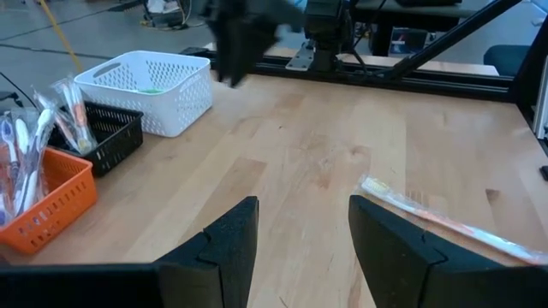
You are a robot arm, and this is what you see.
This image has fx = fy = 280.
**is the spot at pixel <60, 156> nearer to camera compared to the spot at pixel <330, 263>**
no

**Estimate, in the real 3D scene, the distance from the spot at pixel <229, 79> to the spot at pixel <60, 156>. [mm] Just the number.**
230

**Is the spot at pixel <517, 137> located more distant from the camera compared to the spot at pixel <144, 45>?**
no

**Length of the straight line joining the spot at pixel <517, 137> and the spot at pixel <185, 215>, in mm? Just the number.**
496

